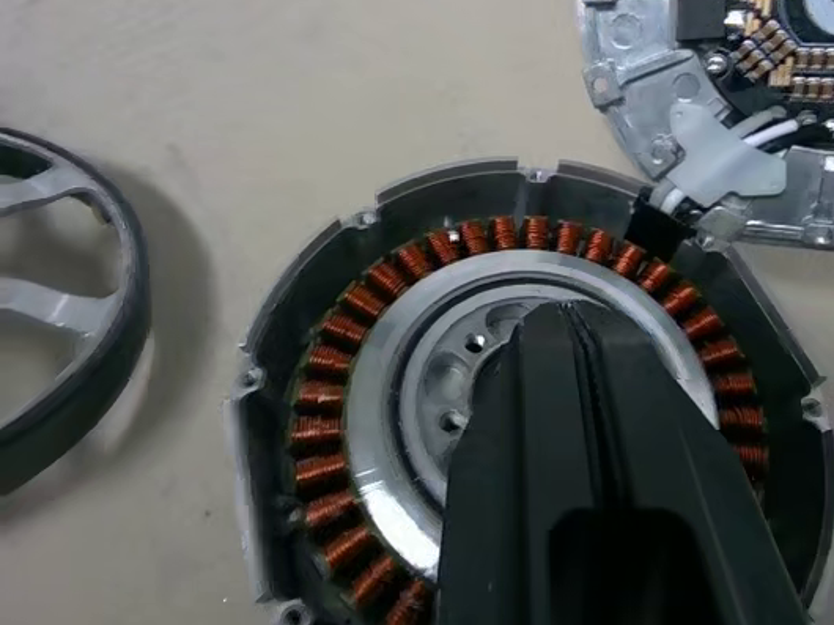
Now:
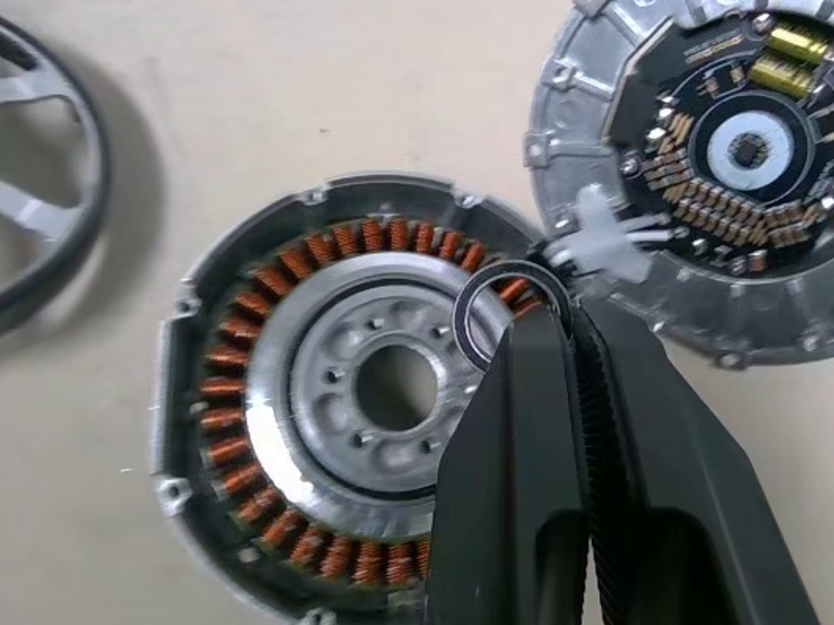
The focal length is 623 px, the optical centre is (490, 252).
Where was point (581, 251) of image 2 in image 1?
[695, 182]
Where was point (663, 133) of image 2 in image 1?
[743, 12]
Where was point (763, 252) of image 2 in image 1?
out of view
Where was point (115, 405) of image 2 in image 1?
[204, 525]
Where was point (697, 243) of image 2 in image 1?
[831, 123]
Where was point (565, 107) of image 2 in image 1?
[620, 24]
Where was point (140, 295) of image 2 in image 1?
[207, 390]
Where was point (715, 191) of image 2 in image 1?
[832, 50]
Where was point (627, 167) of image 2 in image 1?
[715, 65]
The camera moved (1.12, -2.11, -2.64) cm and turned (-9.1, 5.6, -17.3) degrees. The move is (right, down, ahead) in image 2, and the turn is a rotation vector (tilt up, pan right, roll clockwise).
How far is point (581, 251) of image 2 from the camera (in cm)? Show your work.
Match in image 1: (695, 182)
Lens distortion: small
With the camera's turn undone = (695, 182) rotated by (9.1, -5.6, 17.3) degrees = (660, 140)
Parallax in y = 140 − 251 = -111 px
Pixels from centre = 140 − 252 = -112 px
Depth = (focal length × move down − pixels from centre × move ahead) / parallax = (623 × (-2.11) − (-112) × (-2.64)) / (-111) = (-1314.53 − 295.68) / (-111) = -1610.21 / (-111) = 14.5 cm
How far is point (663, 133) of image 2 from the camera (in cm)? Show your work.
Match in image 1: (743, 12)
Lens distortion: small
With the camera's turn undone = (743, 12) rotated by (9.1, -5.6, 17.3) degrees = (765, -13)
Parallax in y = -13 − 133 = -146 px
Pixels from centre = -13 − 252 = -265 px
Depth = (focal length × move down − pixels from centre × move ahead) / parallax = (623 × (-2.11) − (-265) × (-2.64)) / (-146) = (-1314.53 − 699.6) / (-146) = -2014.13 / (-146) = 13.8 cm
